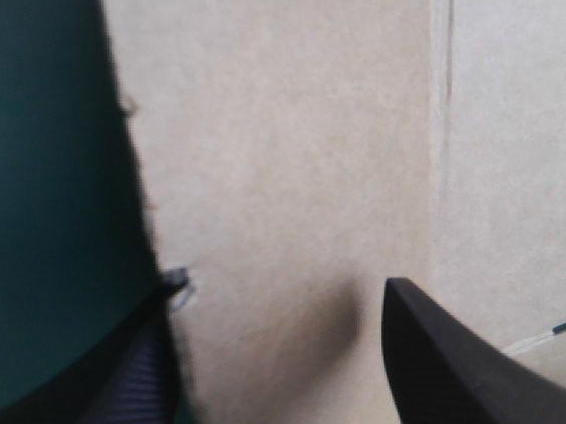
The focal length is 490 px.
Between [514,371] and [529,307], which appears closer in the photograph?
[514,371]

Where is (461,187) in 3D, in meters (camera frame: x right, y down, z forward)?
(0.061, -0.008, 0.170)

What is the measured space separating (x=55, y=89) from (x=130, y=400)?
0.247ft

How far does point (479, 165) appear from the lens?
0.558 feet

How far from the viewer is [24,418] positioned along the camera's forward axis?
6.9 centimetres

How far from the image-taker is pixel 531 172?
0.583 ft

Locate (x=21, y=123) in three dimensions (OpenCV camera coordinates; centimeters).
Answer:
(-6.3, -2.1, 11.8)

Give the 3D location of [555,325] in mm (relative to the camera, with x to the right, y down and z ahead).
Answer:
(113, 47, 211)

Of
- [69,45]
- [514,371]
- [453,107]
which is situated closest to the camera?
[514,371]

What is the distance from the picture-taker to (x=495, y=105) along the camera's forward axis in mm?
163

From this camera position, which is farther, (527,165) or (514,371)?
(527,165)

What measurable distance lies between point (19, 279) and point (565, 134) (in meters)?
0.179

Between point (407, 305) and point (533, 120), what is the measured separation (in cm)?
10.3

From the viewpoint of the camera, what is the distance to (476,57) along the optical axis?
15.4 centimetres

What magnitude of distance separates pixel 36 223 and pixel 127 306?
0.035 m

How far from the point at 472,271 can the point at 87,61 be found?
14.7 centimetres

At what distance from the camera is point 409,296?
10.6 cm

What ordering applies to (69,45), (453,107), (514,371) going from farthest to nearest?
(453,107)
(69,45)
(514,371)

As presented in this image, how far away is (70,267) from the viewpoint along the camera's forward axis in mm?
135

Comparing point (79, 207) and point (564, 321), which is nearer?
point (79, 207)

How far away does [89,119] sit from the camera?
12.3 centimetres

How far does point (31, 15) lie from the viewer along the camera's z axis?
0.362 ft

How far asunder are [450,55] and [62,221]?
0.122 m
